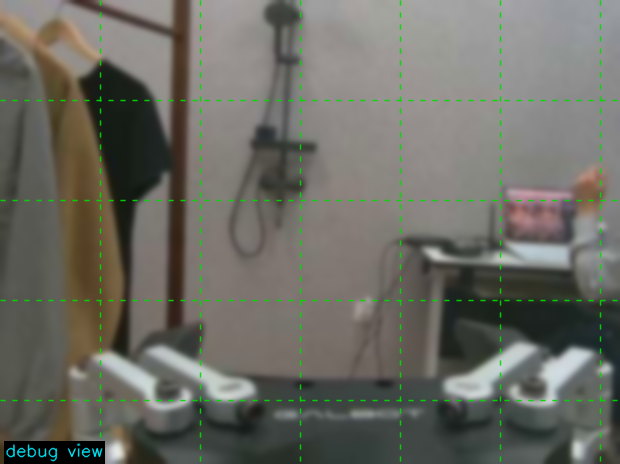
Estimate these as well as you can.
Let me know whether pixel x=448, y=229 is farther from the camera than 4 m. no
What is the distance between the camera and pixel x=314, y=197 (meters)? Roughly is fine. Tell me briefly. 2.1 m, roughly.
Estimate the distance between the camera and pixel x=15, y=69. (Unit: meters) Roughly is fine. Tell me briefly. Looks like 0.7 m.
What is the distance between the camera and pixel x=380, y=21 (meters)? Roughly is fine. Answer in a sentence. Pixel x=380, y=21 sits about 2.0 m away.
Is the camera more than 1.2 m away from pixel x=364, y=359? yes
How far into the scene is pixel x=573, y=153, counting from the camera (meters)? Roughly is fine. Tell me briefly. Roughly 2.1 m.
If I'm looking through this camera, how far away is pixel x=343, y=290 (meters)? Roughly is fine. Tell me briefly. 2.2 m, roughly.
